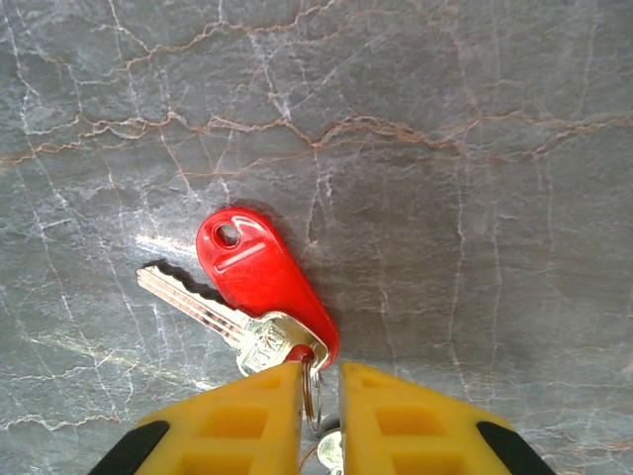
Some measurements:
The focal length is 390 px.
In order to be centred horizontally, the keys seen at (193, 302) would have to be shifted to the right.
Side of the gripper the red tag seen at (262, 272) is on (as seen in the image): left
